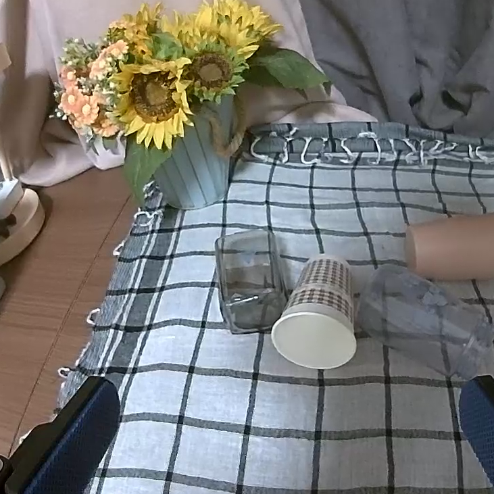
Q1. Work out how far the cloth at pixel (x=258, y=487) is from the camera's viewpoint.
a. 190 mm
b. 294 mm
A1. b.

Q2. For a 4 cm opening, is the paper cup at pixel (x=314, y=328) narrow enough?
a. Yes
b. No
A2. b.

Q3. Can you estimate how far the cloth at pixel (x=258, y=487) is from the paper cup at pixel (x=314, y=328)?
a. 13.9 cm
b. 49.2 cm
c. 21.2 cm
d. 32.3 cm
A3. a.

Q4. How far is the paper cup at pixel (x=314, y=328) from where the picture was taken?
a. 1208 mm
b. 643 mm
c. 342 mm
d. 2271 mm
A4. c.

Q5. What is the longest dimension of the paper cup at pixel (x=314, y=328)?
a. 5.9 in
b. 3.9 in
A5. b.

